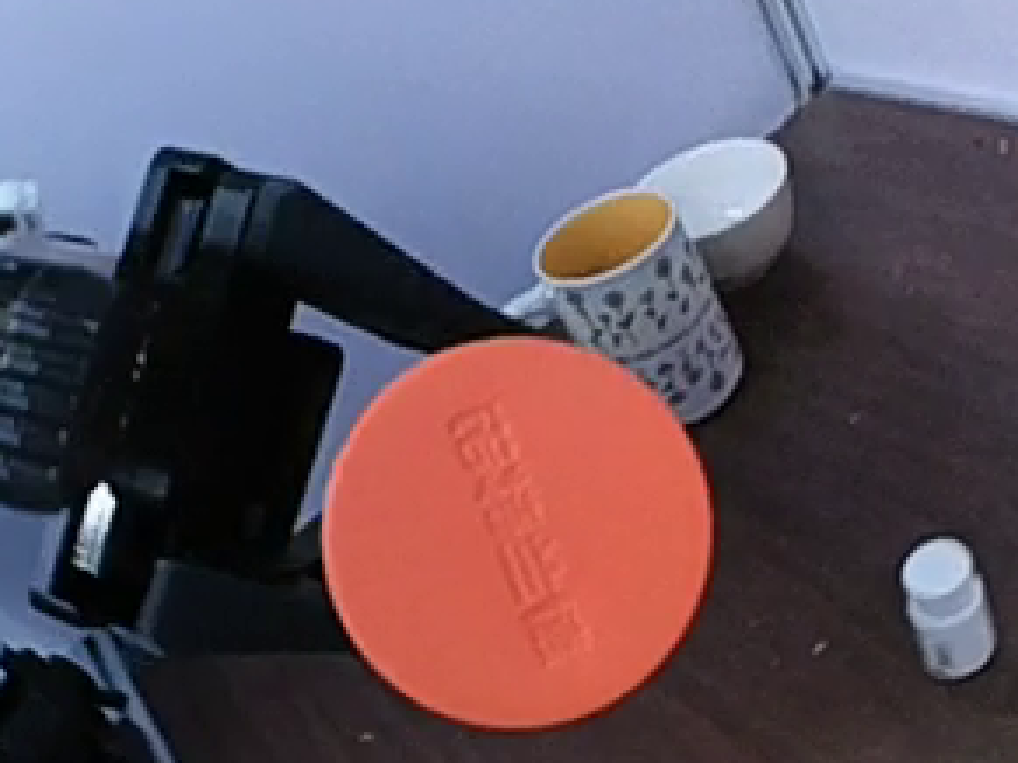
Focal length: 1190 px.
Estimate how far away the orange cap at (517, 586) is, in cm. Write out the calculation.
Physical size ≈ 5.0 cm
Endpoints: (517, 337), (517, 726)
Size in the image = 726 − 337 = 389 px
Depth = focal length × physical size ÷ size in the image = 1190 × 5.0 ÷ 389 = 15.3 cm
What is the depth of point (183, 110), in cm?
74.4
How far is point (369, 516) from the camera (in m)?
0.150
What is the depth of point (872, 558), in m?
0.538
